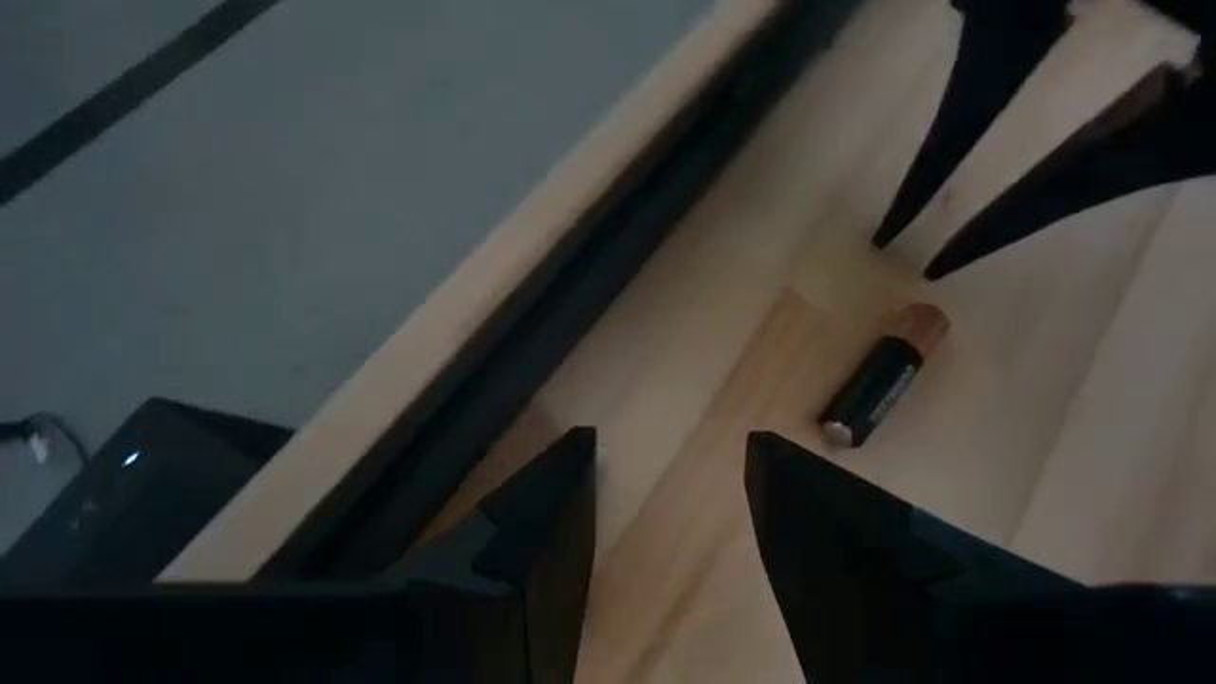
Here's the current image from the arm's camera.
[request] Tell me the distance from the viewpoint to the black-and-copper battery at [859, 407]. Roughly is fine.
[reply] The camera sees the black-and-copper battery at [859, 407] at a depth of 0.17 m.
